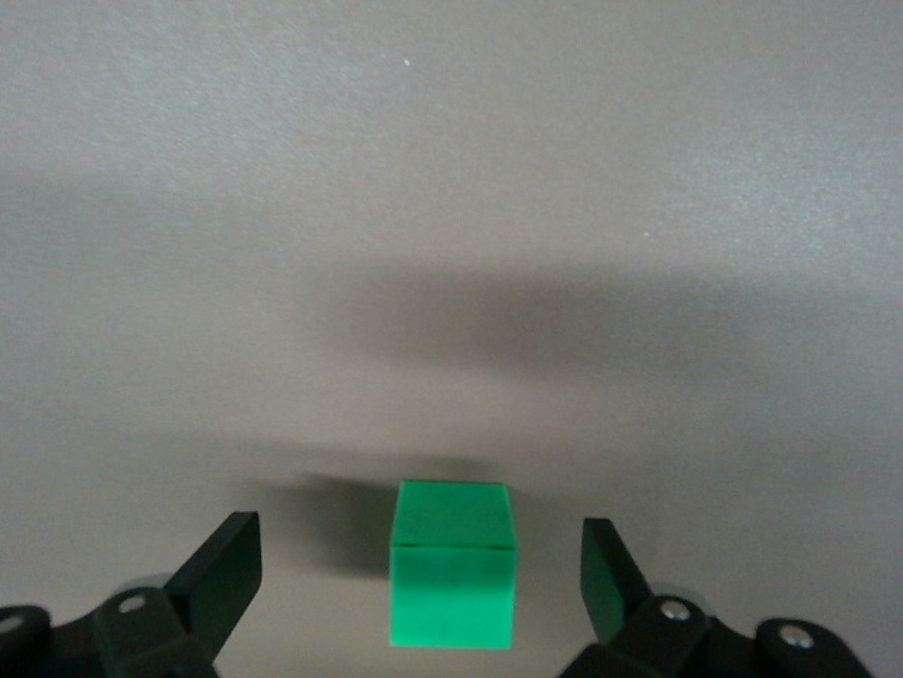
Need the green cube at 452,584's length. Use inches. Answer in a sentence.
Measured along its longest side, the green cube at 452,584 is about 1.8 in.
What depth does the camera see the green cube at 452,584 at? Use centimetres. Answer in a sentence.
The green cube at 452,584 lies at roughly 14.1 cm from the camera.
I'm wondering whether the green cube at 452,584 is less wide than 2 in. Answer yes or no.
yes
